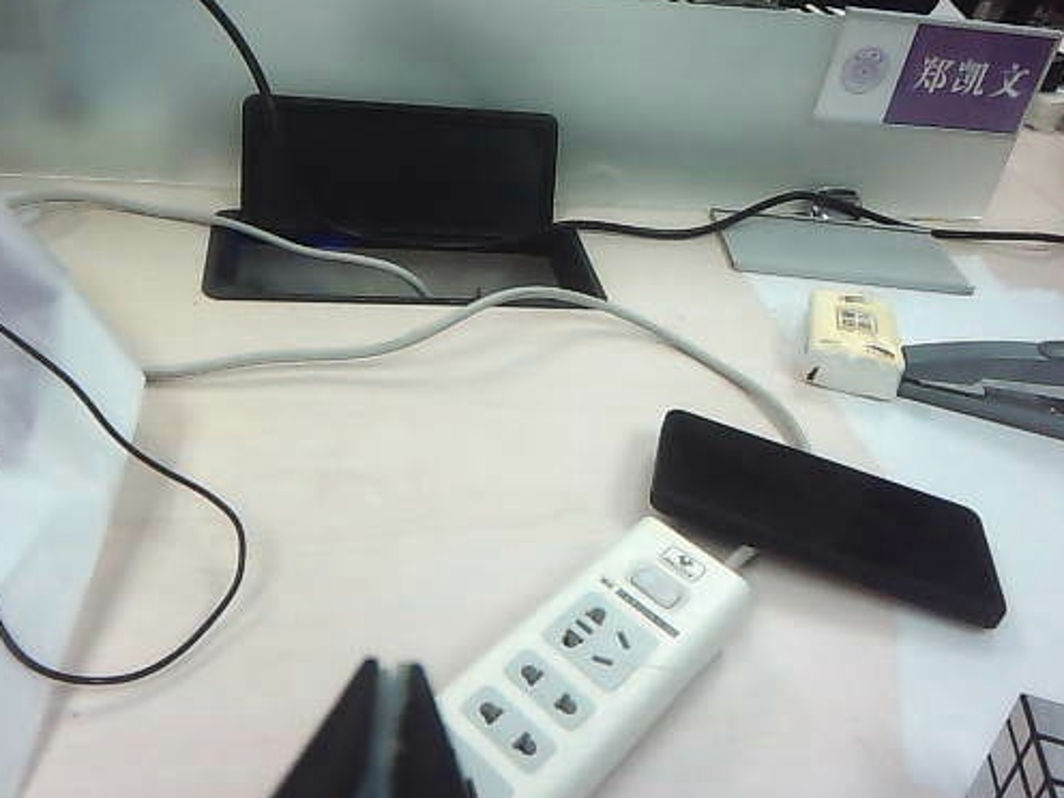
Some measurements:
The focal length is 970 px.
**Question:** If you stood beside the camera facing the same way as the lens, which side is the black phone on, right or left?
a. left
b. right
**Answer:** b.

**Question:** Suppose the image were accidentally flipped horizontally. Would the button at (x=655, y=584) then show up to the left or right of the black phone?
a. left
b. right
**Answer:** b.

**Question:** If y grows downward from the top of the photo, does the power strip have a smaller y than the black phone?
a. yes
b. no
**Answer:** b.

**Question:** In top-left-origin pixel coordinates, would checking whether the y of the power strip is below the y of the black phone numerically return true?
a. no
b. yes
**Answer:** a.

